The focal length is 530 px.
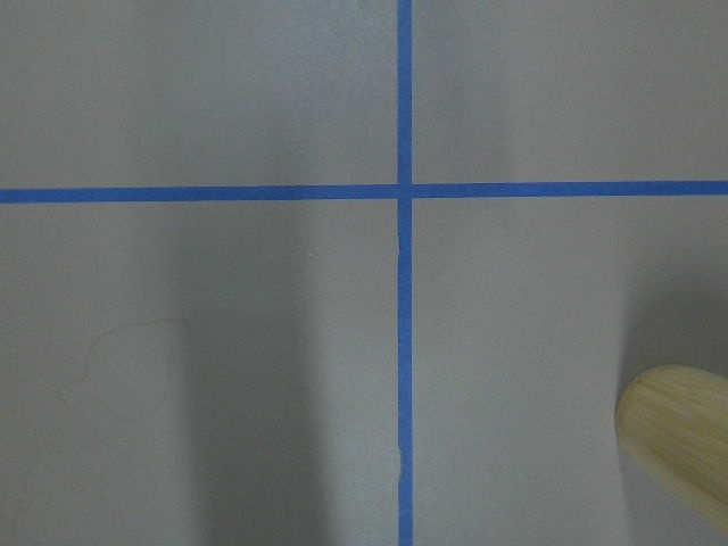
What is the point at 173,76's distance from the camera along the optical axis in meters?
0.37

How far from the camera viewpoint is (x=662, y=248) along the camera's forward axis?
14.41 inches

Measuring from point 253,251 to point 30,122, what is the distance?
0.605 feet

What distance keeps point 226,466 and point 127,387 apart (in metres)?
0.09

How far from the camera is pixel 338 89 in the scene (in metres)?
0.37

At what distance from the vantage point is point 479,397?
0.37 meters

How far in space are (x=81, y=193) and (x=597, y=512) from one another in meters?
0.43

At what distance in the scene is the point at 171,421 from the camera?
377mm

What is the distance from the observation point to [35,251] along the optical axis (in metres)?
0.38

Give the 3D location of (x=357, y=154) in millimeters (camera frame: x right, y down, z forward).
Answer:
(-5, -82, 369)

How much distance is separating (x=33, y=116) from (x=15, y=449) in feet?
0.79

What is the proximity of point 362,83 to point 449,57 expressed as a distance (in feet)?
0.21

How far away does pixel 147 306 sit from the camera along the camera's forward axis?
0.38m

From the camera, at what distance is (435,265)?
370 mm

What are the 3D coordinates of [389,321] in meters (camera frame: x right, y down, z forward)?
(0.017, 0.035, 0.371)

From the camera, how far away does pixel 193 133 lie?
0.37m

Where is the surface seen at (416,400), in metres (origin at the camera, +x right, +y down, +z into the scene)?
(0.036, 0.092, 0.372)

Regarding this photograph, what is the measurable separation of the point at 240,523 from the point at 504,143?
0.33 metres
